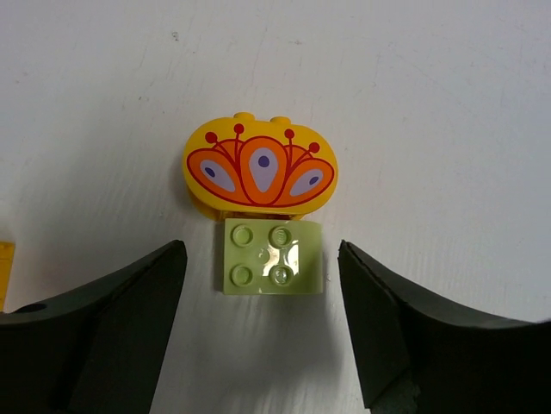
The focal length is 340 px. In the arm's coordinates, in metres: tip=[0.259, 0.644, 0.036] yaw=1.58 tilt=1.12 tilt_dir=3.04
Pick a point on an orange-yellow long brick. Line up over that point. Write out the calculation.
Orange-yellow long brick: at (6, 247)
Where the gripper would land: (261, 249)
Offset right in the image ≈ -0.104 m
Offset up in the image ≈ -0.002 m
Image right, in the arm's axes = (cos(yaw), sin(yaw)) = (cos(1.58), sin(1.58)) = (-0.009, 1.000)
Image up, in the arm's axes = (-sin(yaw), cos(yaw)) = (-1.000, -0.009)
Move = offset right × image right + offset up × image up = -0.104 × (-0.009, 1.000) + (-0.002) × (-1.000, -0.009) = (0.003, -0.104) m
New position = tip + move = (0.259, 0.644) + (0.003, -0.104) = (0.262, 0.540) m
Length of the move = √(0.003² + (-0.104)²) = 0.104 m
Already lined up (within 0.02 m)? 0.104 ≥ 0.02, so no
